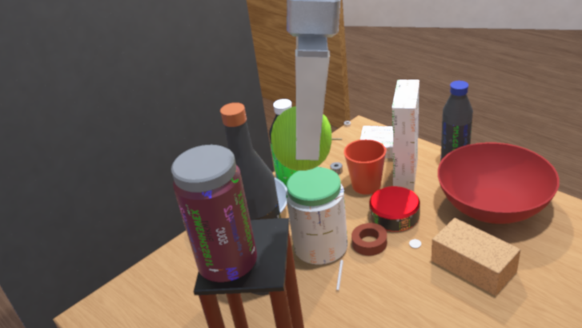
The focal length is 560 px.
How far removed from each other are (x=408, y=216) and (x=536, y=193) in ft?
0.736

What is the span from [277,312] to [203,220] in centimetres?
14.3

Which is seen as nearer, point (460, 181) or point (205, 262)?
point (205, 262)

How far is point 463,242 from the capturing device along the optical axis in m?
0.826

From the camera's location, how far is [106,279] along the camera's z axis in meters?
1.351

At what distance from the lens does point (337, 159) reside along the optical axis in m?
1.115

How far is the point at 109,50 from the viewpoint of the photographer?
45.35 inches

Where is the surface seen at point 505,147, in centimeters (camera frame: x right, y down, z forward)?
(37.9, -2.8, 98.7)

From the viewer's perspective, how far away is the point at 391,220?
913 mm

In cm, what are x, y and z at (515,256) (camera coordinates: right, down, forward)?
(32.1, 13.1, 79.8)

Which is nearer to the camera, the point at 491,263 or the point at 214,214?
the point at 214,214

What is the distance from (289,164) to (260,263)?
138mm

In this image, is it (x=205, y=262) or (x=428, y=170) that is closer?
(x=205, y=262)

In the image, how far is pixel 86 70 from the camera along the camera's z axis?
1133 mm

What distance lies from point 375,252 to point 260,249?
1.019ft

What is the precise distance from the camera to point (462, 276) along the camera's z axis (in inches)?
32.69

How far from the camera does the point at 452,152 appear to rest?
3.230ft
